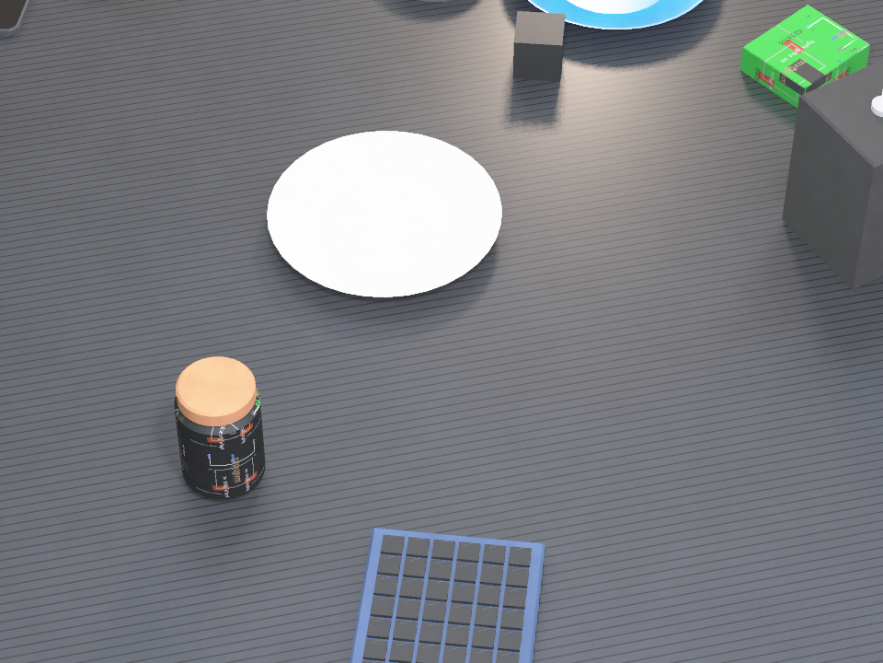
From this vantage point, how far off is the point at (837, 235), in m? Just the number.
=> 2.03
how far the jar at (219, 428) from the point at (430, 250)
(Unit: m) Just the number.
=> 0.31
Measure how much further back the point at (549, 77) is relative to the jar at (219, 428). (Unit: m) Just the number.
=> 0.38
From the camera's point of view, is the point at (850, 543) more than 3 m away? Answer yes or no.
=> No
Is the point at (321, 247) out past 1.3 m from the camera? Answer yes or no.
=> Yes
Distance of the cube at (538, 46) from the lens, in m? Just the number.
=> 2.20
